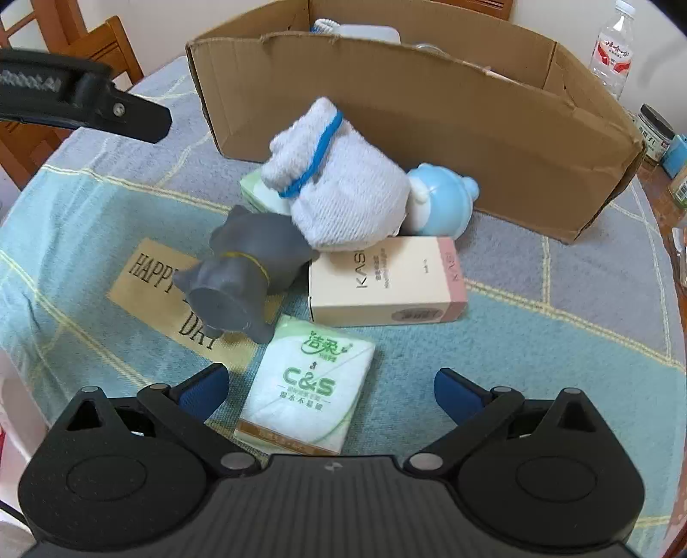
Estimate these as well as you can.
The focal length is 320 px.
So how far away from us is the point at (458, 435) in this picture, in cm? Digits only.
6.5
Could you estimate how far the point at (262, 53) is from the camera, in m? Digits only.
0.136
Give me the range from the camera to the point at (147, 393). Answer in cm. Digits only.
7.9
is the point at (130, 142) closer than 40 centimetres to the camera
Yes.
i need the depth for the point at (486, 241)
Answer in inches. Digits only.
7.4
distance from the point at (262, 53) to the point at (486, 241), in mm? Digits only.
176
